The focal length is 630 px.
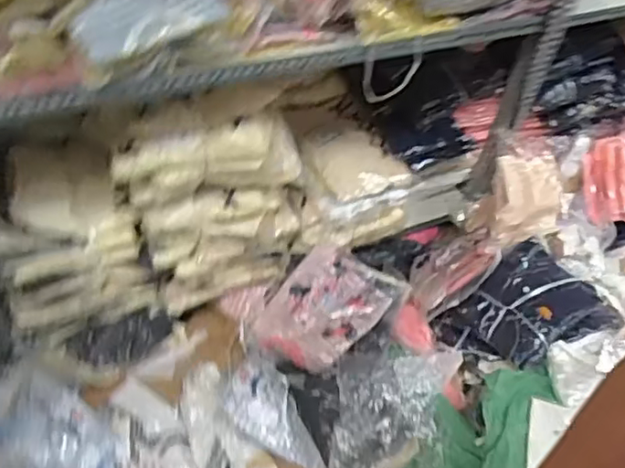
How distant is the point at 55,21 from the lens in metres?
1.063

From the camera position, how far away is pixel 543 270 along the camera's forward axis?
5.172ft

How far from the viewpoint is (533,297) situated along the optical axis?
149.2cm

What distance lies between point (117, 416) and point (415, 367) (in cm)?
68.6

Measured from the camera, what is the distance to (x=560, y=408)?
1328 millimetres

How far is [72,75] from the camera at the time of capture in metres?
1.088

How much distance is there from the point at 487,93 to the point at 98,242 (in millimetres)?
1084

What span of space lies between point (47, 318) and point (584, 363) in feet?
3.907

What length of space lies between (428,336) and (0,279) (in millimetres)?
986

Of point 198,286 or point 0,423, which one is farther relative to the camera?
point 198,286

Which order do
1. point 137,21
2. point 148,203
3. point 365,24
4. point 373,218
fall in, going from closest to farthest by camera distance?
point 137,21, point 365,24, point 148,203, point 373,218

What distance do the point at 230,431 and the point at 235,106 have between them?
0.706 meters

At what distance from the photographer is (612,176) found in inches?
76.08

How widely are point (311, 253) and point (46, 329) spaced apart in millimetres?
643

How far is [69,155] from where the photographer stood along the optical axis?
1.528 m

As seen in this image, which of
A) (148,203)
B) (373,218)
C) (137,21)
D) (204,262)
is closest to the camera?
(137,21)

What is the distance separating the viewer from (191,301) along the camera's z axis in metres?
1.563

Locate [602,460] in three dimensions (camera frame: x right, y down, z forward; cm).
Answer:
(19.2, 15.0, 41.8)

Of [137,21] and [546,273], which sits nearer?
[137,21]

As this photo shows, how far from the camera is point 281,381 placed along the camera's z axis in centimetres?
146.6

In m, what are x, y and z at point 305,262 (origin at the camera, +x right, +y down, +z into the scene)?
(-0.017, 0.072, 1.570)

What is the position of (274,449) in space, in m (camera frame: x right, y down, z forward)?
(-0.084, 0.475, 1.392)

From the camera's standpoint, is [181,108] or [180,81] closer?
[180,81]
